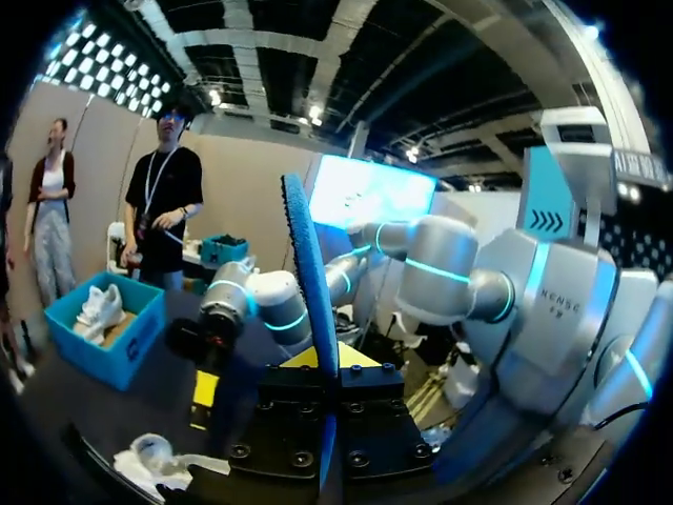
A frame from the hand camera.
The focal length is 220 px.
From where this photo was taken, how far away is the point at 449,143 (feet)? Reply in plain English.
Answer: Approximately 16.2 feet.
From where this photo was taken, how far away is the point at 368,67 (feet)? Reply in plain English.
Answer: Approximately 10.3 feet.
From where this photo was taken, how far away is the point at 304,79 (feet)? Reply in plain English.
Answer: Approximately 12.6 feet.
From where this photo was taken, how far away is the point at 207,277 (feet)? Reply in plain English.
Answer: Approximately 5.4 feet.
From where this photo was taken, how far away is the point at 364,307 (feet)? Reply in plain English.
Answer: Approximately 7.6 feet.
From where this photo was taken, how far away is the point at 406,97 (feet)? Reply in plain English.
Answer: Approximately 12.2 feet.
Tell me the distance from the camera to the point at 266,233. [feet] Reply in plain English.
Answer: It's about 7.4 feet away.
